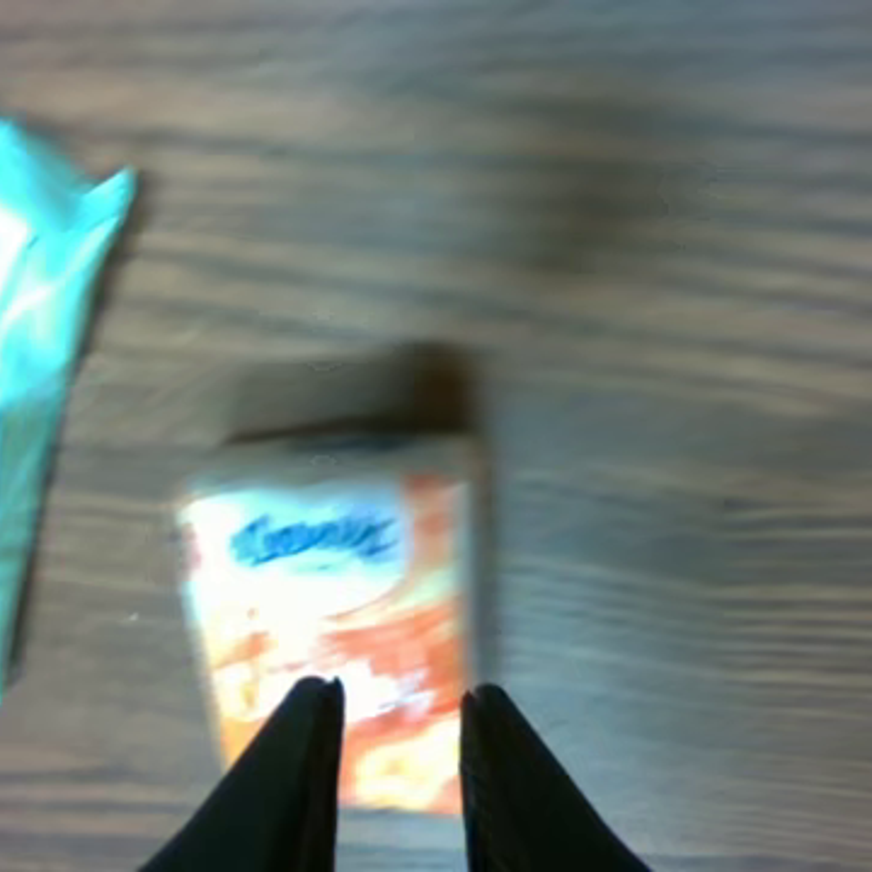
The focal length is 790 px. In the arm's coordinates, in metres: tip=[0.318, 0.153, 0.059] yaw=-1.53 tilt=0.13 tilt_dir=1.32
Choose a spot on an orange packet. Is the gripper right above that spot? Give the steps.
Orange packet: at (320, 521)
Going straight down, the gripper lands at: (439, 546)
Error right in the picture: about -0.020 m
Error up in the picture: about 0.005 m
Picture right, in the arm's axes = (cos(yaw), sin(yaw)) = (cos(-1.53), sin(-1.53)) = (0.041, -0.999)
Picture up, in the arm's axes = (-sin(yaw), cos(yaw)) = (0.999, 0.041)
Move = error right * picture right + error up * picture up = -0.020 * (0.041, -0.999) + 0.005 * (0.999, 0.041) = (0.004, 0.020) m
Goal = tip + move = (0.318, 0.153) + (0.004, 0.020) = (0.322, 0.173) m
Distance to move = sqrt(0.004^2 + 0.020^2) = 0.02040 m
Lined up (within 0.02 m)? 0.02040 >= 0.02, so no
